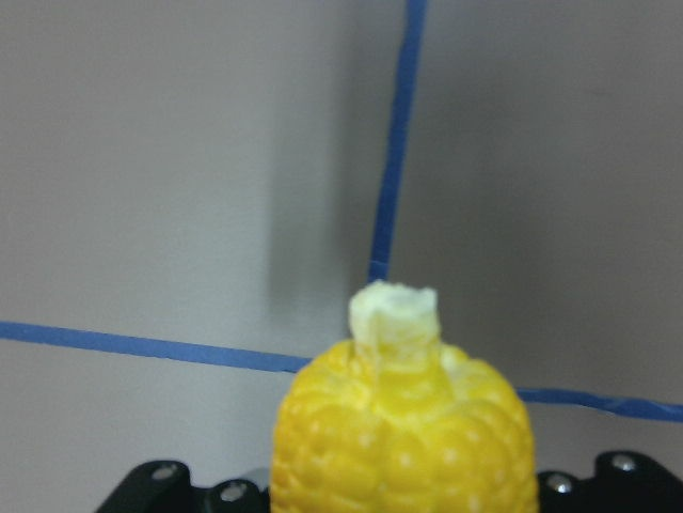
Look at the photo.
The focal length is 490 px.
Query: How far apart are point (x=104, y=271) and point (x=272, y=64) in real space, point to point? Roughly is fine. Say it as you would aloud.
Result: One hundred thirty-one millimetres.
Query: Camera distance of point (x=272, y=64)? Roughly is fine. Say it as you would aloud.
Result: Two hundred thirty-four millimetres.
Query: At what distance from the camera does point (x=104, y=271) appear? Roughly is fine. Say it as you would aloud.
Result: Two hundred forty-seven millimetres.
